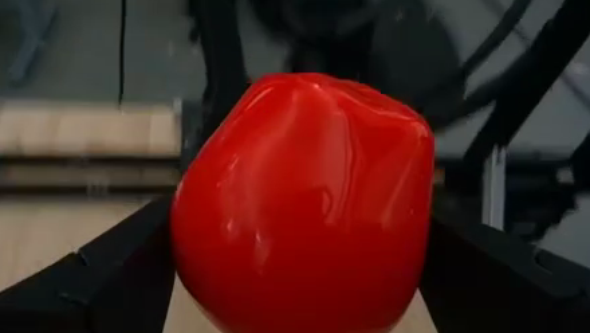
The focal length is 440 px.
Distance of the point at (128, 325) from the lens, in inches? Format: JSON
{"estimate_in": 2.8}
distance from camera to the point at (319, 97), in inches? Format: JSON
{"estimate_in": 3.1}
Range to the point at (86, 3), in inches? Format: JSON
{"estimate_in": 81.3}
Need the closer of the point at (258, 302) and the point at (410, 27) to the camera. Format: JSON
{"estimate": "point at (258, 302)"}
